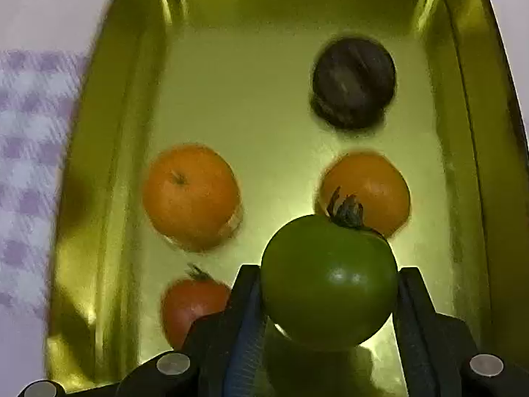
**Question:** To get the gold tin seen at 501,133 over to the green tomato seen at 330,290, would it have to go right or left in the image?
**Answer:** left

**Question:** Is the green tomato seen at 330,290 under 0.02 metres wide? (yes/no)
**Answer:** no

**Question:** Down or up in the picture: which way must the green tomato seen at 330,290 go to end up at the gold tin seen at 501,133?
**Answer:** up

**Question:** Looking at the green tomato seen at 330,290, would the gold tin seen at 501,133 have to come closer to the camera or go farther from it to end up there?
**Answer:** closer

